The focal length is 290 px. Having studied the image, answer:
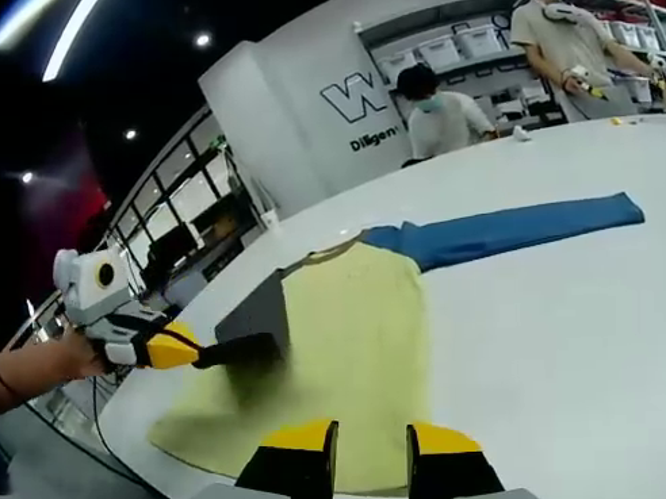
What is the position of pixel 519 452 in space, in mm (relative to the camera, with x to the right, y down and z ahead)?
(97, 103, 98)

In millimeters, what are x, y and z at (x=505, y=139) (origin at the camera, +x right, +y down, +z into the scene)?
(638, -452, 903)

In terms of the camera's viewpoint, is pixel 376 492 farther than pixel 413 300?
No

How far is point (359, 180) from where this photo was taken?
2.957 meters

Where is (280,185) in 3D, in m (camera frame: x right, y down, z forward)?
(-0.552, -0.680, 2.956)

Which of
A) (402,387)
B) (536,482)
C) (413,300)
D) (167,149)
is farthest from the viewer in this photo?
(167,149)

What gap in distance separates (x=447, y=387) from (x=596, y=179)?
1.465 ft

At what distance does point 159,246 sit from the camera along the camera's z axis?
278.2 centimetres

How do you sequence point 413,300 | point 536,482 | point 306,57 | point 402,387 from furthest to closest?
1. point 306,57
2. point 413,300
3. point 402,387
4. point 536,482

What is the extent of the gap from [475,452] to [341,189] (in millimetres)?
3057

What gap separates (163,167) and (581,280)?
516.7 cm

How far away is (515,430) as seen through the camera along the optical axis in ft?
0.363

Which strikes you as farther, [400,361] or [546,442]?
[400,361]

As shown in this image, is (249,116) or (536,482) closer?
(536,482)

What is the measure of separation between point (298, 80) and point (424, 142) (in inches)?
70.80

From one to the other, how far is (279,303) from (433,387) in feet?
1.019

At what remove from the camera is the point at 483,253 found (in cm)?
29.4

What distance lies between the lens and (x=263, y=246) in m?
1.048

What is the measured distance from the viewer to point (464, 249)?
315 millimetres

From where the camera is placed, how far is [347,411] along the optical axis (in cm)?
19.0

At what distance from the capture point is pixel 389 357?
221 millimetres

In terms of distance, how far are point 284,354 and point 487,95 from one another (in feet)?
9.535

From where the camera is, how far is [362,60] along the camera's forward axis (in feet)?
7.968
